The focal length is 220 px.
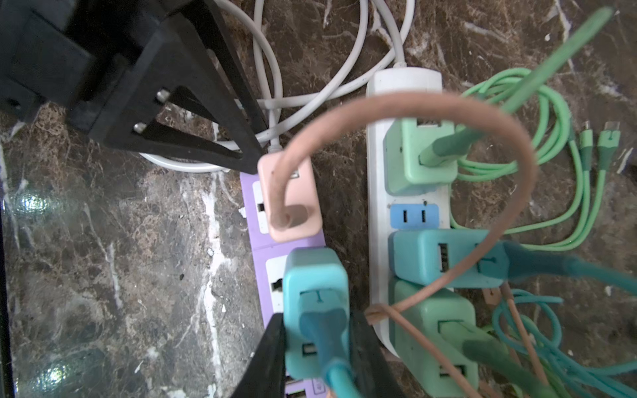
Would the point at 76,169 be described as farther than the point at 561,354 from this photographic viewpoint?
Yes

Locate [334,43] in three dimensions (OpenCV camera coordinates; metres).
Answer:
(0.014, -0.126, 0.196)

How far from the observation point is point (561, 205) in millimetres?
186

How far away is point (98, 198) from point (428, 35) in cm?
30.8

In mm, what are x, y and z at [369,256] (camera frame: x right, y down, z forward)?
(39, 42, 168)

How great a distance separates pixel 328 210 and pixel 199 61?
122 mm

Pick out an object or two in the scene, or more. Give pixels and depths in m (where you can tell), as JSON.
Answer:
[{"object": "pink charger", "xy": [293, 196], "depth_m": 0.104}, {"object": "pink cable", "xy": [413, 99]}, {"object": "purple strip", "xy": [259, 249], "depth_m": 0.147}]

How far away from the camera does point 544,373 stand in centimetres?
13.1

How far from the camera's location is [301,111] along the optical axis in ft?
0.55

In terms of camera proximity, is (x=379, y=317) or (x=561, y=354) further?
(x=561, y=354)

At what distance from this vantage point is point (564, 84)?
7.76 inches

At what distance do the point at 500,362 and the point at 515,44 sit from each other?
24.7 cm

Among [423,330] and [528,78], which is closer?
[528,78]

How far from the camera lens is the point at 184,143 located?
125 mm

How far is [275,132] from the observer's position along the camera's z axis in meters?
0.17

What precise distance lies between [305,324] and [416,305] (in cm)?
5.8

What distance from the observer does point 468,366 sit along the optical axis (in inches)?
3.90

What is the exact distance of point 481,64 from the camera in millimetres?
197
